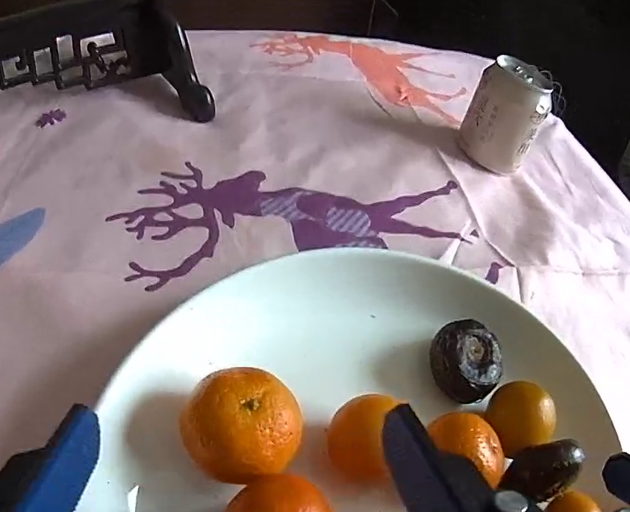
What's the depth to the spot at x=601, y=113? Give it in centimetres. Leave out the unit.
115.0
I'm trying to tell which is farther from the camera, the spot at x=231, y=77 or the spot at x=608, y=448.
spot at x=231, y=77
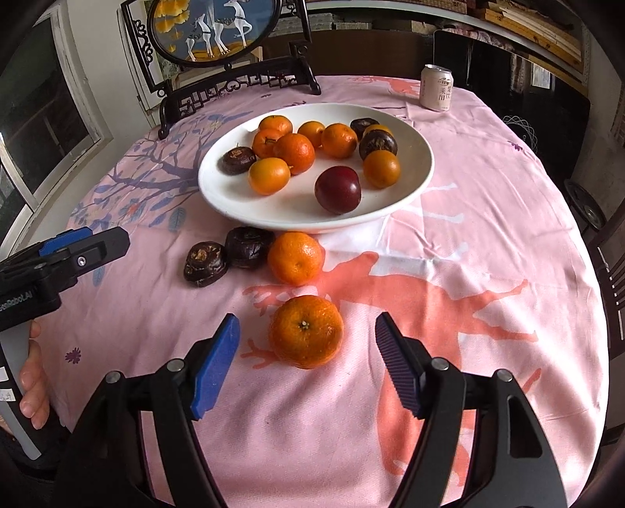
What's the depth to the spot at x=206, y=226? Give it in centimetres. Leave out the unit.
23.1
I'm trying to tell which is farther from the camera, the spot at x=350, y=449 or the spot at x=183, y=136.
spot at x=183, y=136
